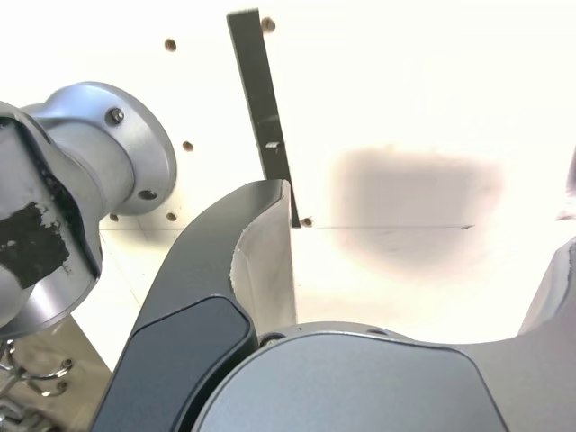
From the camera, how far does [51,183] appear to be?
0.613ft

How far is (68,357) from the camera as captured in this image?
2051 millimetres

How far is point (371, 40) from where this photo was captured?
0.192 meters

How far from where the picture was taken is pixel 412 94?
7.98 inches

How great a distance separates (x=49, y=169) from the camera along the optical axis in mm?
182

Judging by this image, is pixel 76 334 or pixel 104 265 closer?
pixel 104 265

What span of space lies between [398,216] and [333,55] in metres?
0.117

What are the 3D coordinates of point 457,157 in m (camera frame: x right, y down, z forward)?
(0.107, -0.037, 0.217)

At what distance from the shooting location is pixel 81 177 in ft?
0.669

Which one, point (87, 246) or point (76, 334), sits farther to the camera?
point (76, 334)

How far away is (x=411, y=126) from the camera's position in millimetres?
213

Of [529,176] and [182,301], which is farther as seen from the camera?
[529,176]

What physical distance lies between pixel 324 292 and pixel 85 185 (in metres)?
0.202

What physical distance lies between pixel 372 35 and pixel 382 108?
41 millimetres

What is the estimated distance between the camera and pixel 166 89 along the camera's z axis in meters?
0.234

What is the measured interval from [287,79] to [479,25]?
4.14 inches

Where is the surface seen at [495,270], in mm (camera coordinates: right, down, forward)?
(155, 40, 257)

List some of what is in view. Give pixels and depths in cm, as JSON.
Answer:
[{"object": "thin black strip", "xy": [265, 109], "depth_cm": 22.7}]
